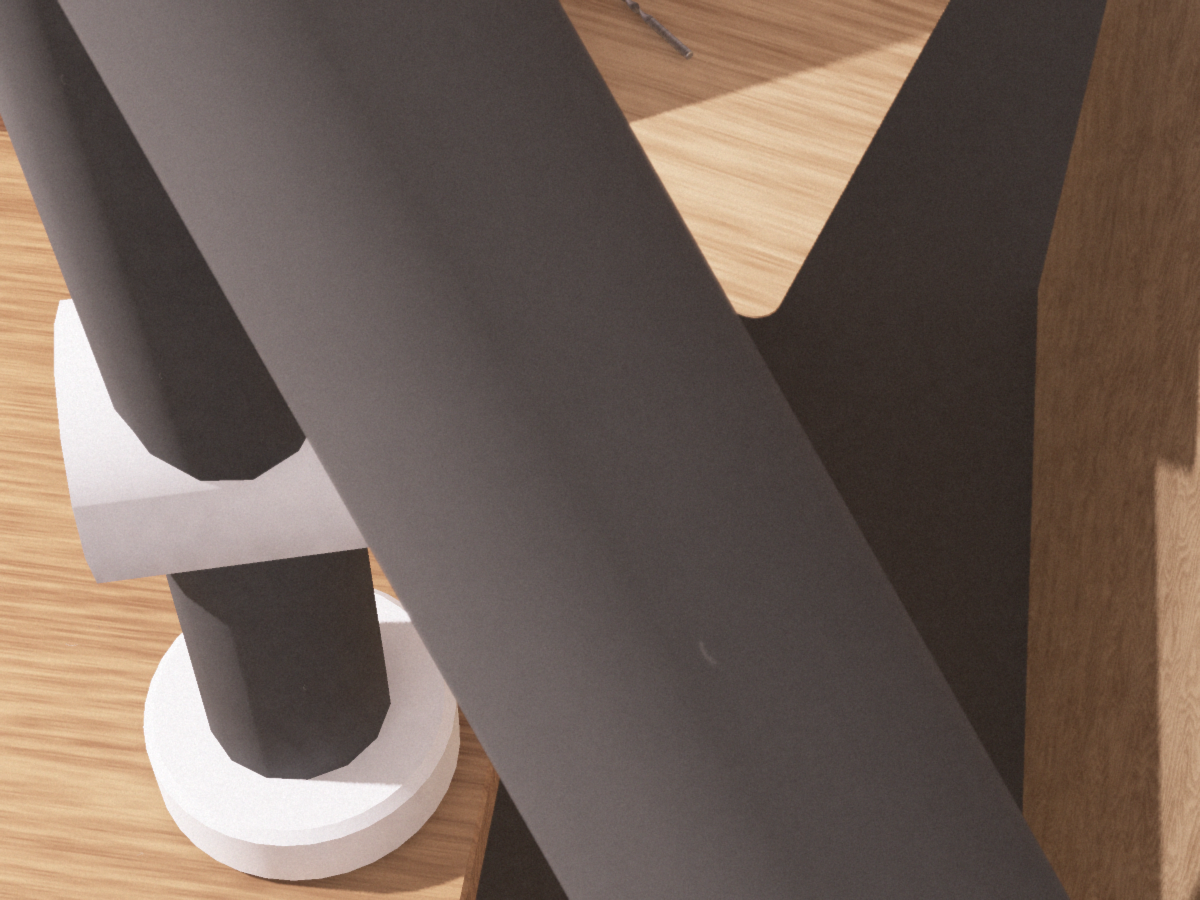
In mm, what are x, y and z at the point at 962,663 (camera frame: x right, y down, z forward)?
(305, 180, 1779)

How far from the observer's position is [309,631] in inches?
27.43

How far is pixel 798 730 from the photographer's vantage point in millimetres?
299

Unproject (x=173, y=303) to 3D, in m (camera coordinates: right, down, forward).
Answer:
(-0.106, -0.036, 0.523)

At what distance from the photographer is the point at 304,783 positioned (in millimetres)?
765

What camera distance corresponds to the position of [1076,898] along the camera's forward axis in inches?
53.77

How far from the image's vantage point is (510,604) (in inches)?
11.91

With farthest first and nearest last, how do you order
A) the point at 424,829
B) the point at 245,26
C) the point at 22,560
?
the point at 22,560 → the point at 424,829 → the point at 245,26

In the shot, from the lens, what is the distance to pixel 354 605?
708 mm

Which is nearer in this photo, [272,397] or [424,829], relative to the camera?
[272,397]

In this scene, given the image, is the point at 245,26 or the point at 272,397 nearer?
the point at 245,26

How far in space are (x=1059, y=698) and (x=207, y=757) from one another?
0.922 m

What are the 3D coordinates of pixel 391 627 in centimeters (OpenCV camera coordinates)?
(-8.0, 6.8, 80.6)

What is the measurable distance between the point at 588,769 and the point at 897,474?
162.1 cm

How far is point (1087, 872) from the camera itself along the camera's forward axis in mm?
1334

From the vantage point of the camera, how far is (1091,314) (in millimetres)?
1627

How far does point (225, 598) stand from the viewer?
0.675 metres

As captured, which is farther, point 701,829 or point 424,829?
point 424,829

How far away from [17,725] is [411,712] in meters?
0.161

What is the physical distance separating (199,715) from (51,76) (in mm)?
387

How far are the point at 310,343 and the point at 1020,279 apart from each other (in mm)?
1804

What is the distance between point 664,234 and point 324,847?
490 millimetres

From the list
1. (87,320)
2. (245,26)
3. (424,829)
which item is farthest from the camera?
(424,829)
